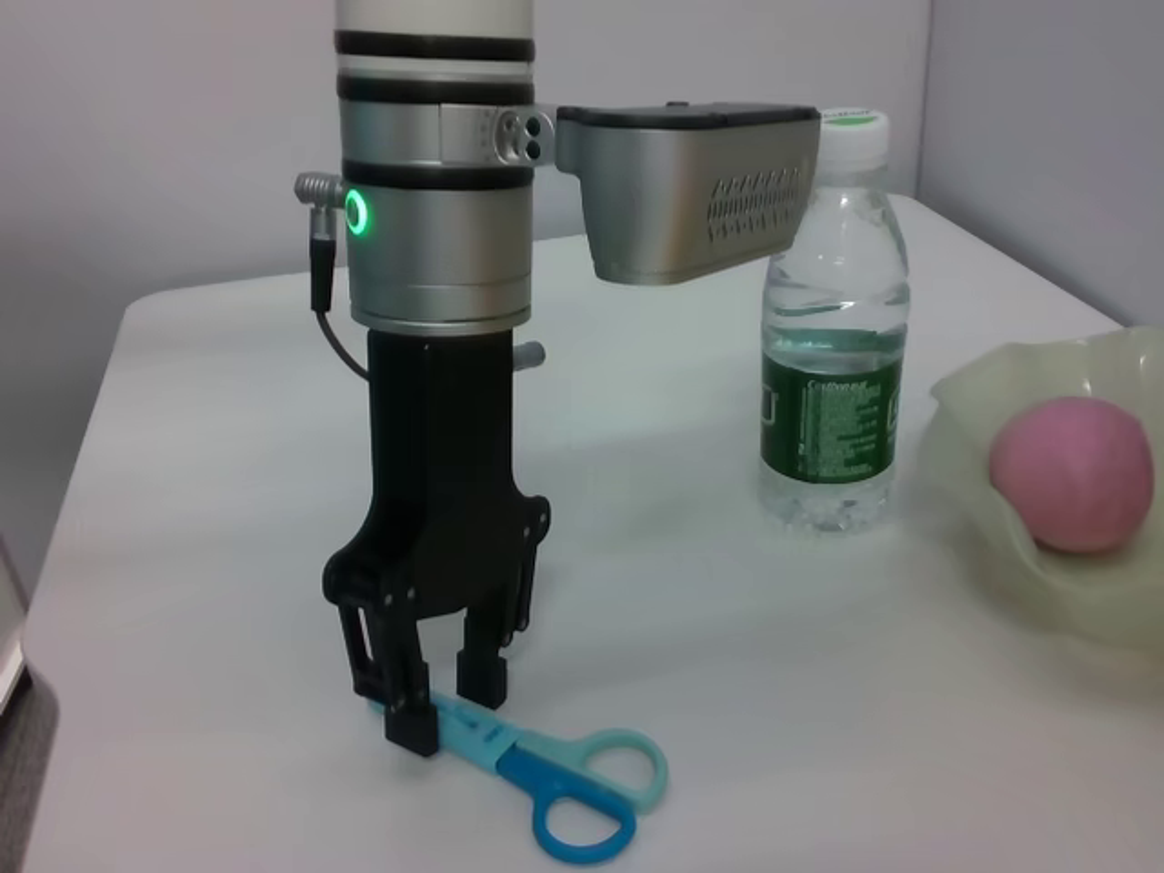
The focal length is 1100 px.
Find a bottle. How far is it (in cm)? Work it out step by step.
Location: (832, 348)
Endpoints: (819, 530), (849, 113)
Span in pixels = sqrt((849 - 819)^2 + (530 - 113)^2) = 418 px
Physical span: about 18.1 cm
Depth = focal length * physical span / span in pixels = 1100 * 18.1 / 418 = 47.6 cm
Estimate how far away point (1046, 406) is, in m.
0.476
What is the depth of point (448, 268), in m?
0.324
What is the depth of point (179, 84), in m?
0.746
